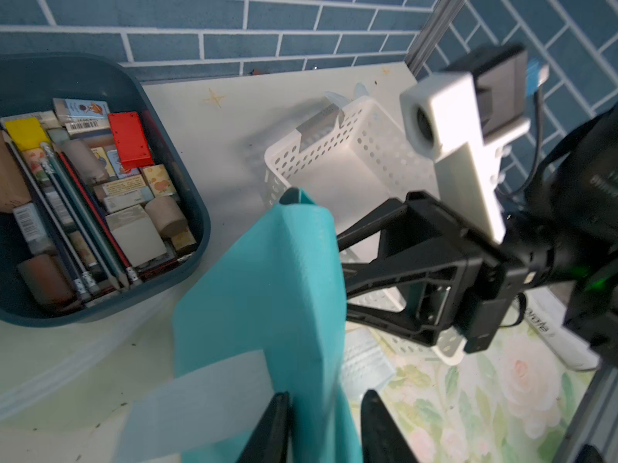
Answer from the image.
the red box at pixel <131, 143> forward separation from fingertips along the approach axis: 23.9 centimetres
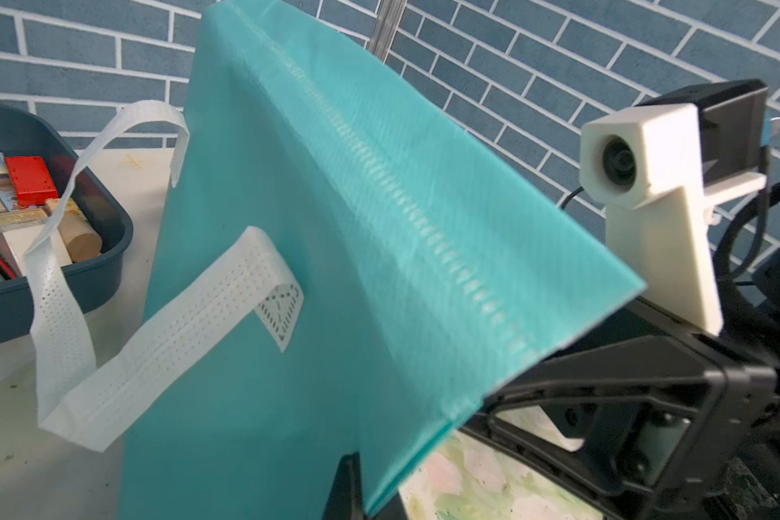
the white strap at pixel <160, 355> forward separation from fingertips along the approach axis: 3.6 centimetres
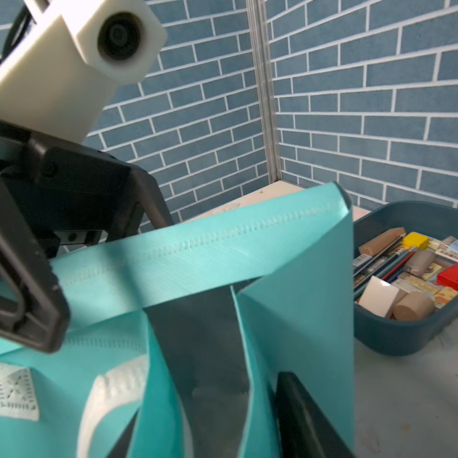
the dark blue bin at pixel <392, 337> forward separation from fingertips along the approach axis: 13.6 centimetres
